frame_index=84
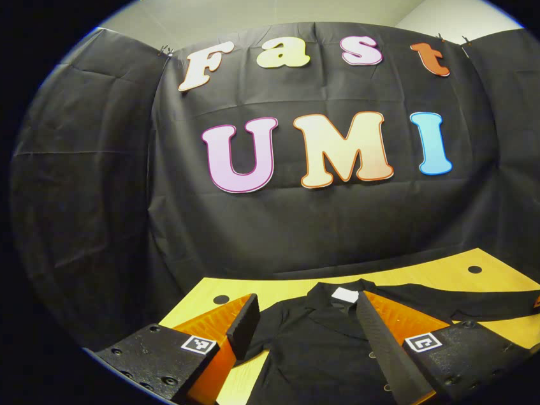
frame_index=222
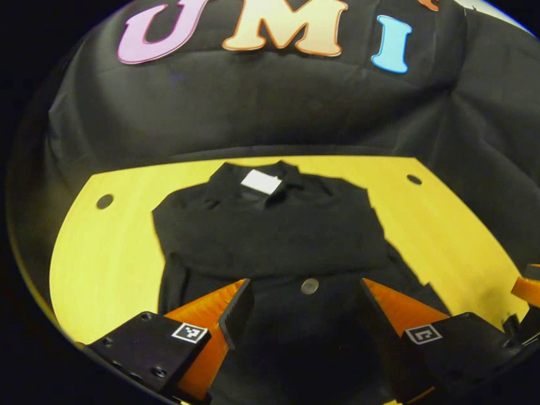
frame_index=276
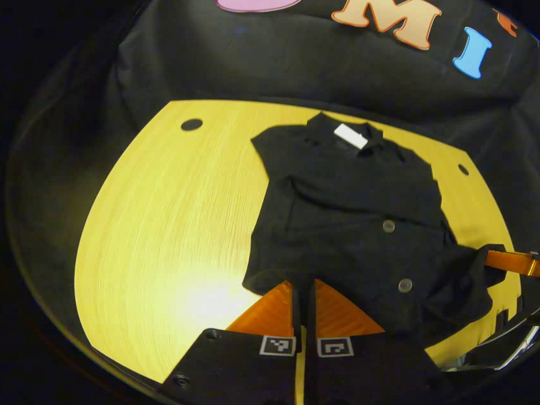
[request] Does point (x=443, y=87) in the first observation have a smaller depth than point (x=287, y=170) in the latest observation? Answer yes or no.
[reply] No.
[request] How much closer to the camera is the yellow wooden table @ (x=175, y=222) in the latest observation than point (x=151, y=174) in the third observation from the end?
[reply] 0.535 m.
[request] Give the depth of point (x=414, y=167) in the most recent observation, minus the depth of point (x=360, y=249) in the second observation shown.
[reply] 0.098 m.
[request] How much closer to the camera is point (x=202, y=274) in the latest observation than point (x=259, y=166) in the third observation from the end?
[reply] 0.475 m.
